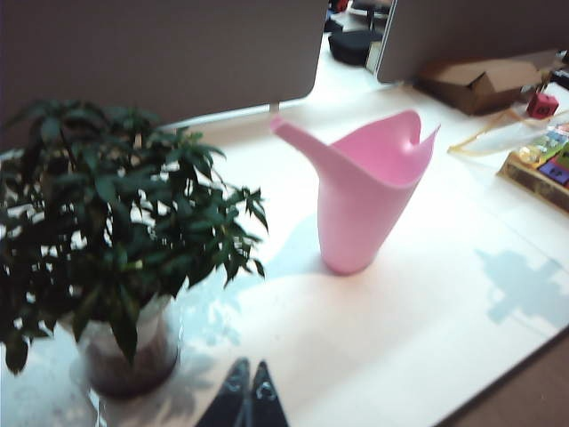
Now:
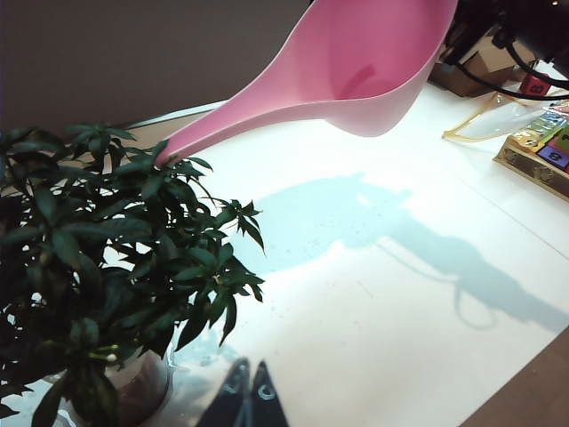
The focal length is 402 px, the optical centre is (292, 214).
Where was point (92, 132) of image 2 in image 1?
[126, 113]
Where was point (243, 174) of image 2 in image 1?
[255, 178]
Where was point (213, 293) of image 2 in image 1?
[220, 244]
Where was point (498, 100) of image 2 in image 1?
[505, 120]
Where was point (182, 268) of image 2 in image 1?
[196, 222]
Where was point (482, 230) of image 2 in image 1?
[481, 238]
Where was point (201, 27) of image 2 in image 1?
[223, 42]
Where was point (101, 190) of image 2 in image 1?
[132, 160]
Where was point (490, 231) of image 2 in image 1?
[489, 239]
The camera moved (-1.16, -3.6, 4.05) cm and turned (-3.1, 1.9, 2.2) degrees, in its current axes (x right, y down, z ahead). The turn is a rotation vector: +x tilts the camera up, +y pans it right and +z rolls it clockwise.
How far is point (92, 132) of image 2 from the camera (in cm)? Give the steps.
Same point in image 1: (126, 113)
Lens distortion: small
Without the rotation = (126, 113) rotated by (3.1, -1.9, -2.2) degrees = (103, 95)
Shift in y = 95 - 132 = -37 px
Pixels from centre = 95 - 214 = -119 px
Depth = (focal length × move down - pixels from centre × move ahead) / shift = (402 × (-3.6) - (-119) × 4.05) / (-37) = (-1447.2 - (-481.95)) / (-37) = -965.25 / (-37) = 26.1 cm
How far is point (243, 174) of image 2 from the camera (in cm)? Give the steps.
Same point in image 1: (255, 178)
Lens distortion: small
Without the rotation = (255, 178) rotated by (3.1, -1.9, -2.2) degrees = (239, 157)
Shift in y = 157 - 174 = -17 px
Pixels from centre = 157 - 214 = -57 px
Depth = (focal length × move down - pixels from centre × move ahead) / shift = (402 × (-3.6) - (-57) × 4.05) / (-17) = (-1447.2 - (-230.85)) / (-17) = -1216.35 / (-17) = 71.5 cm
